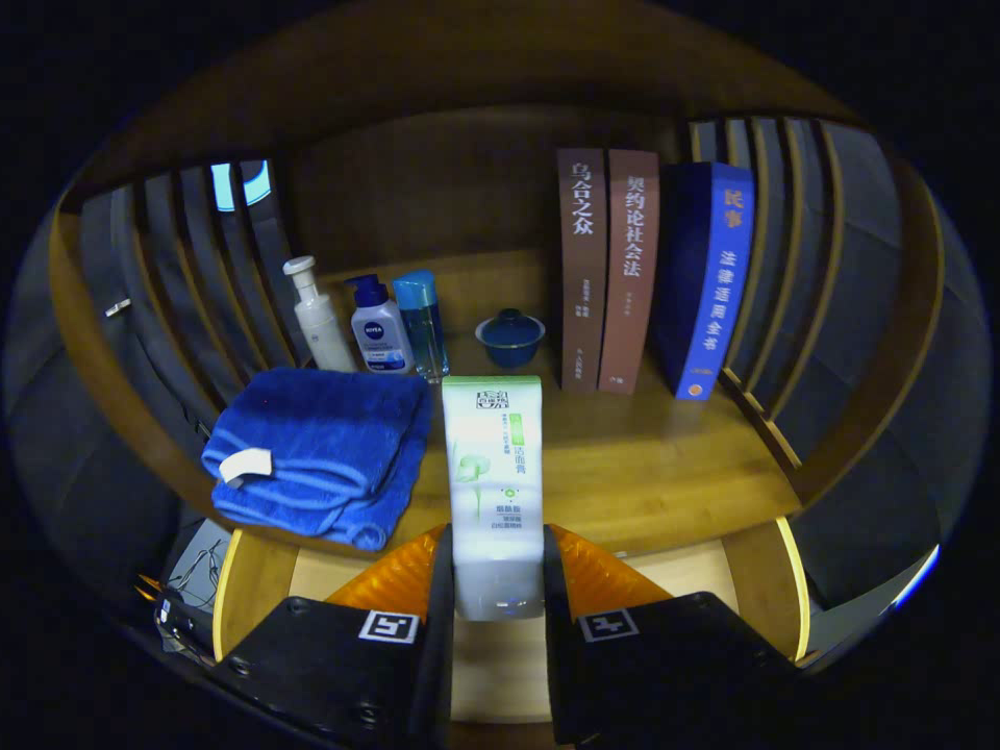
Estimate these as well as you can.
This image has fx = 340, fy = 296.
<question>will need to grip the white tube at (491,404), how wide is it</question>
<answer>around 34 mm</answer>
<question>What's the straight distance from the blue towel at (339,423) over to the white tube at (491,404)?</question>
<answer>around 173 mm</answer>
